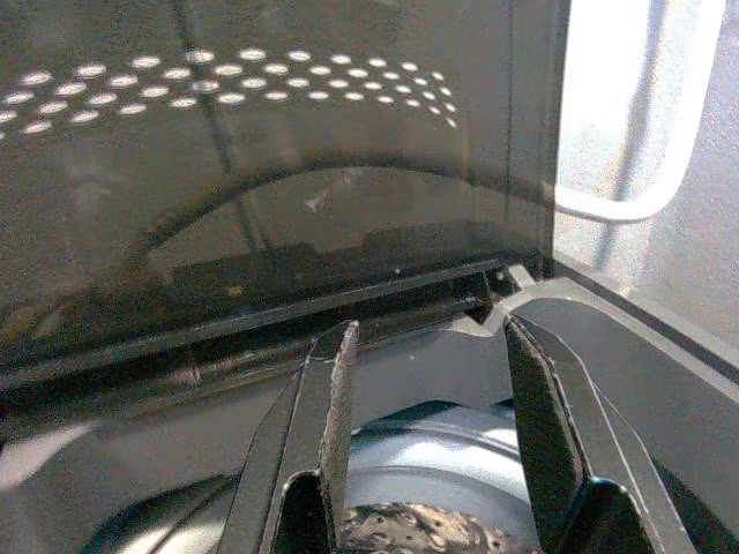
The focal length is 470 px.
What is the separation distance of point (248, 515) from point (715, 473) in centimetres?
27.7

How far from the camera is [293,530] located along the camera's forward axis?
0.068 meters

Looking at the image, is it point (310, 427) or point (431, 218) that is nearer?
point (310, 427)

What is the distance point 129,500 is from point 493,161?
0.305 meters

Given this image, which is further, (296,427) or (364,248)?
(364,248)

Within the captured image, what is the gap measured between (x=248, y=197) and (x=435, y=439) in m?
0.260

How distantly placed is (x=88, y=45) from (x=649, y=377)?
0.332 meters

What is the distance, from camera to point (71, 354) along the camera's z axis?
0.815 feet

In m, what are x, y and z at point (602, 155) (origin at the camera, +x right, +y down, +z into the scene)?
(0.267, -0.141, 0.547)

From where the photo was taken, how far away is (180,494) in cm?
33.4

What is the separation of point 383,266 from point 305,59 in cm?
13.0

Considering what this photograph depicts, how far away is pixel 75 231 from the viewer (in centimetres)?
22.7

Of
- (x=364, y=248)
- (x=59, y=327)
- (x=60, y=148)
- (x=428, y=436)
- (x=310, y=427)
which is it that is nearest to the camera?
(x=310, y=427)

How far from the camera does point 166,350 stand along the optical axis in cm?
26.4

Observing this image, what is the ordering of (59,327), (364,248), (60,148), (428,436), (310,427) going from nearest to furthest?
(310,427)
(60,148)
(59,327)
(364,248)
(428,436)

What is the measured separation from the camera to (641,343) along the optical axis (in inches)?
11.06

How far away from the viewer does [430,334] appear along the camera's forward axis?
1.044ft

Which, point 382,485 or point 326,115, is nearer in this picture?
point 326,115

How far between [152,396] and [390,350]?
0.144 metres

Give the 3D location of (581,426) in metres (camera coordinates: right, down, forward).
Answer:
(0.032, 0.023, 0.071)

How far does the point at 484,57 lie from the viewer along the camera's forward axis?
0.273 m

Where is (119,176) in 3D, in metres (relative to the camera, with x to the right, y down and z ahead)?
(-0.122, -0.048, 0.225)

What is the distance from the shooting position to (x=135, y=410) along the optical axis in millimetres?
256
